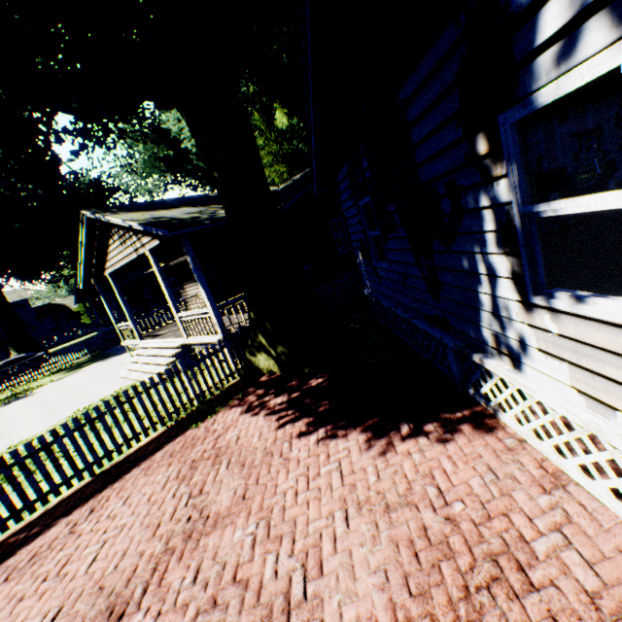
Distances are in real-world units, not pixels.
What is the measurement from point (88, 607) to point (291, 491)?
2548mm

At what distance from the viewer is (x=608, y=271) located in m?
5.33

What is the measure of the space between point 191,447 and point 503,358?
18.7 ft

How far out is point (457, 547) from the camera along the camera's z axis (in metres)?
2.92

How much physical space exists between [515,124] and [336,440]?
4.50 metres

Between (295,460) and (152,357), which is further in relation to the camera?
(152,357)

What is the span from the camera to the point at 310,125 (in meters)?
7.17

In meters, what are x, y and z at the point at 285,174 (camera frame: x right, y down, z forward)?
(-1.73, -9.17, 20.89)

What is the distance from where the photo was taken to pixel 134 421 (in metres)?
8.46

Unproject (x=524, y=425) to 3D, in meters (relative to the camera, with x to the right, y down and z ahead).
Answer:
(2.61, 1.40, 3.80)

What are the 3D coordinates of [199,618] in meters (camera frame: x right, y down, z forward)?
(-1.09, 3.03, 3.06)

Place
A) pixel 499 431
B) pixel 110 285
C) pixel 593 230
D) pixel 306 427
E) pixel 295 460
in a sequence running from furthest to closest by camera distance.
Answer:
pixel 110 285 > pixel 593 230 > pixel 306 427 > pixel 295 460 > pixel 499 431

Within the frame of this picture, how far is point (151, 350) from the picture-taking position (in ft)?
44.0

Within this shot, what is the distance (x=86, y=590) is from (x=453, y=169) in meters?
6.52

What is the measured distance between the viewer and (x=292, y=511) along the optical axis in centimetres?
392

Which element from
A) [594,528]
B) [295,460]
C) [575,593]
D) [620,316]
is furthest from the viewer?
[295,460]

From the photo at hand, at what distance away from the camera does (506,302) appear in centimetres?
319

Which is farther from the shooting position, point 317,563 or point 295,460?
point 295,460

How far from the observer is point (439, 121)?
3.28 m

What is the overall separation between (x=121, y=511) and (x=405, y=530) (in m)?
4.49

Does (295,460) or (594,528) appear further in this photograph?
(295,460)

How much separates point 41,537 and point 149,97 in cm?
922

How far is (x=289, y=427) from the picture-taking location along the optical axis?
577 cm
